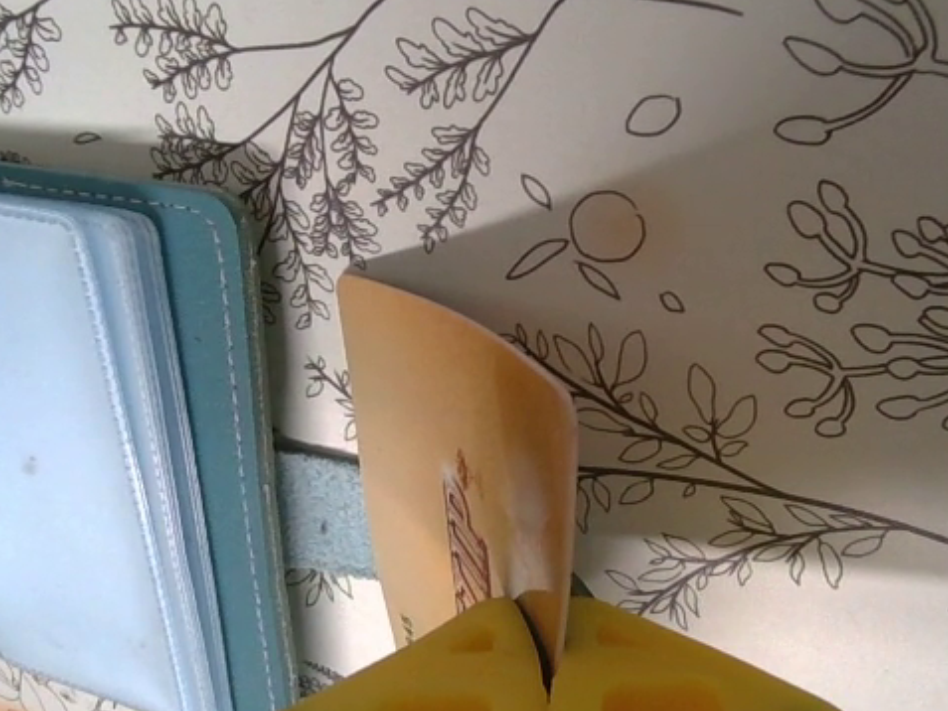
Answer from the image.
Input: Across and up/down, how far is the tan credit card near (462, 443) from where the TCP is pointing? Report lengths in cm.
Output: 1.1 cm left, 1.8 cm up.
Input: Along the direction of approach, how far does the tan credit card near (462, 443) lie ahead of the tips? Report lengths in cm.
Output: 1.5 cm.
